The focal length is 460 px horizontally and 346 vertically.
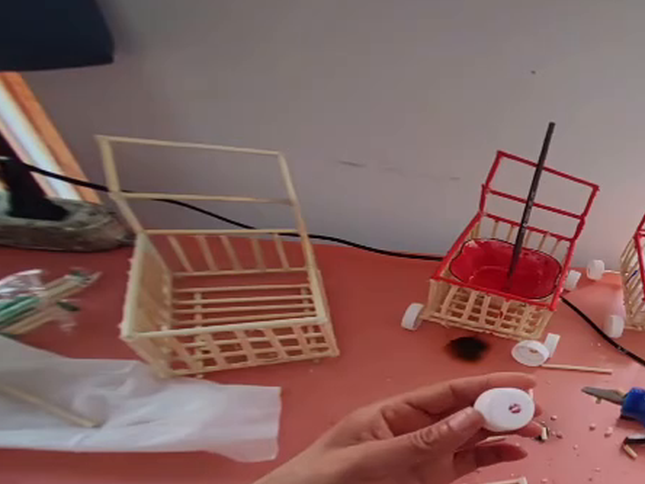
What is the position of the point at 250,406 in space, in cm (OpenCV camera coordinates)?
(-5.4, 14.0, 36.7)

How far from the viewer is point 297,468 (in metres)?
0.24

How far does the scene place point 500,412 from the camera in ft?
0.73

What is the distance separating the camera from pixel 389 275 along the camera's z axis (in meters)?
0.51

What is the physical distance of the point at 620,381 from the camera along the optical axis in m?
0.36

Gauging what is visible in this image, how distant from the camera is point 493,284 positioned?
1.432ft

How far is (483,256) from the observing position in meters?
0.46

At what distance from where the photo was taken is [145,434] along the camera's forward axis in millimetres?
351

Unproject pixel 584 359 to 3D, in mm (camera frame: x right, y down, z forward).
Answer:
(197, 126, 390)

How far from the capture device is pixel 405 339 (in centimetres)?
43.9

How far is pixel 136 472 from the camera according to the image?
0.41 m
